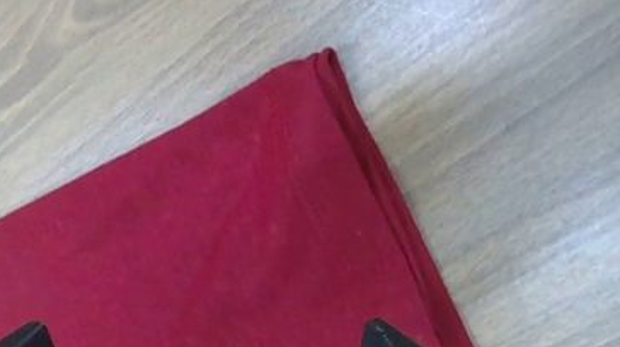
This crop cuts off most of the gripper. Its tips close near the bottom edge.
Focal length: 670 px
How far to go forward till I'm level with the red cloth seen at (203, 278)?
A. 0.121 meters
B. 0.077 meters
B
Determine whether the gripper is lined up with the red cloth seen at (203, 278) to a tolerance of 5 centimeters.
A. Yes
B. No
B
